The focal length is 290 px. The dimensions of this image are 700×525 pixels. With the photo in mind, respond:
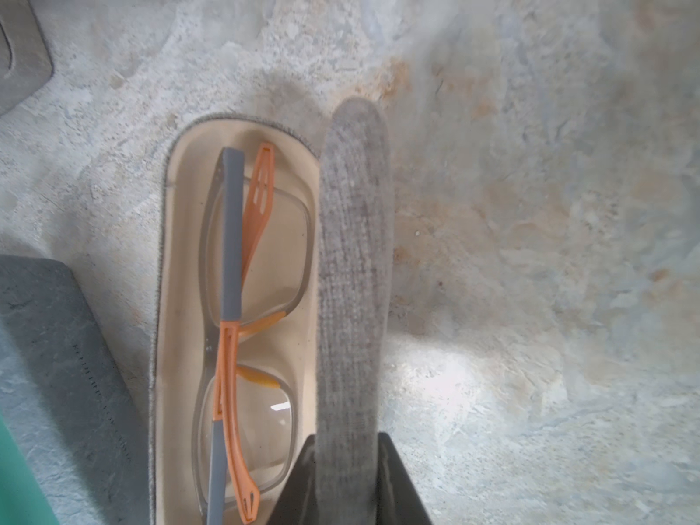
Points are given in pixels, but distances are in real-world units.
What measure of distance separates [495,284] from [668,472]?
0.100m

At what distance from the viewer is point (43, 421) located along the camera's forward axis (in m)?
0.124

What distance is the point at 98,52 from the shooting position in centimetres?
15.6

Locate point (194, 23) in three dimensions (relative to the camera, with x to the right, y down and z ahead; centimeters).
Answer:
(-7.2, -10.2, 13.9)

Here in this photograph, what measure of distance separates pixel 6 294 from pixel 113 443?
0.085 m

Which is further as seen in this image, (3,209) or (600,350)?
(3,209)

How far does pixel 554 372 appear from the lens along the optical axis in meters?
0.122

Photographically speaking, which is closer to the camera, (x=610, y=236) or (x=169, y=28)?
(x=610, y=236)

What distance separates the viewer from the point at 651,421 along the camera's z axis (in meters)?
0.116

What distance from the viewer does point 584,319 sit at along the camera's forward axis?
116mm

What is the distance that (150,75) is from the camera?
150mm

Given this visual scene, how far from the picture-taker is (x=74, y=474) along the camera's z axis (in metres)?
0.127

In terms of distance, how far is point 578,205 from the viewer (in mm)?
110

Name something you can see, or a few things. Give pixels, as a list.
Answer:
- glasses case [180,328]
- felt lid [351,273]

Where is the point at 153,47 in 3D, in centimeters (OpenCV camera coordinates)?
(-9.6, -9.8, 14.7)

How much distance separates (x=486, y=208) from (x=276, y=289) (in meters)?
0.097

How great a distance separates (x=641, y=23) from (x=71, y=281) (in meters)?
0.285

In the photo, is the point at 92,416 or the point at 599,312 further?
the point at 92,416
